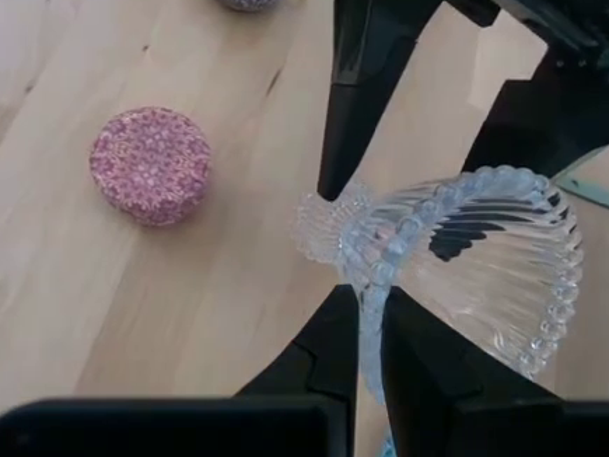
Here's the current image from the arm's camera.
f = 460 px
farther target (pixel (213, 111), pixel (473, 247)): Pixel (213, 111)
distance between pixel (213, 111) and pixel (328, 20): 12.1cm
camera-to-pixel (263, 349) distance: 26.6cm
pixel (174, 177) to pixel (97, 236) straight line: 6.3cm
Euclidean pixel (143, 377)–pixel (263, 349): 6.7cm
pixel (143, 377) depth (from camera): 25.1cm
